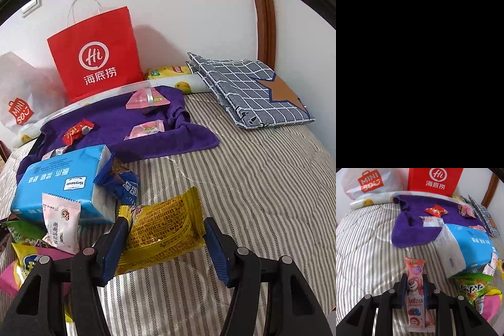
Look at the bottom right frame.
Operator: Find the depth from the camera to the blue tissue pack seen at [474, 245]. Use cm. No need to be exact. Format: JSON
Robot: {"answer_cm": 11}
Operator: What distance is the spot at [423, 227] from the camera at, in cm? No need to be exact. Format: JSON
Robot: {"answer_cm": 14}
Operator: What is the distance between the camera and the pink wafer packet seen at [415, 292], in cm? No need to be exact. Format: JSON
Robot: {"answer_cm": 9}
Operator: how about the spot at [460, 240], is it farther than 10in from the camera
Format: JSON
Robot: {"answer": false}
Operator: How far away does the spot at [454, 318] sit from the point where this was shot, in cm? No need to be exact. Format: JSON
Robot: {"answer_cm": 5}
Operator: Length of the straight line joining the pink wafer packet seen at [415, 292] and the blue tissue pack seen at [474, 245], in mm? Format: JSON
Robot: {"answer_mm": 116}
